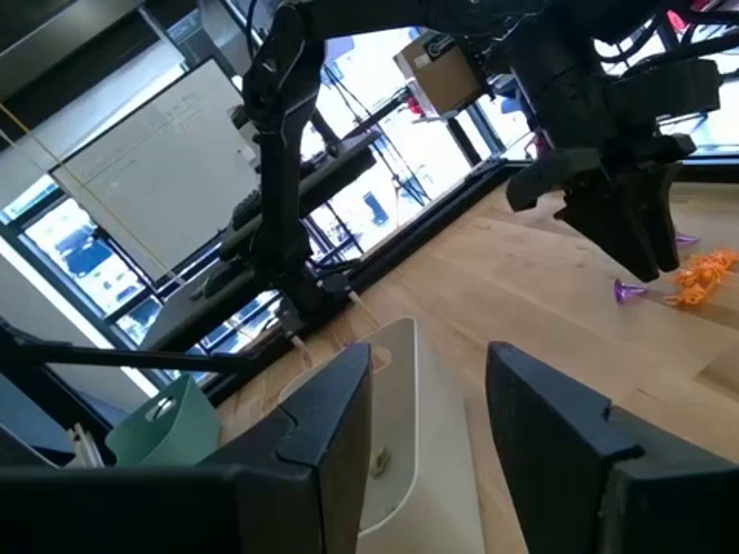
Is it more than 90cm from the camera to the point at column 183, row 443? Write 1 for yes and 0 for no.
0

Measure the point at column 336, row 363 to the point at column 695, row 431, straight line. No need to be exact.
Around 25cm, point to point.

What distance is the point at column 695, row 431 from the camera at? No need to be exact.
About 26cm from the camera.

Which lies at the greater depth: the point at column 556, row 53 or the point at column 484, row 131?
The point at column 484, row 131 is further.

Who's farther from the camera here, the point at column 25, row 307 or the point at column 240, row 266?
the point at column 25, row 307

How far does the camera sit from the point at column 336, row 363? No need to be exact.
Depth: 9cm.

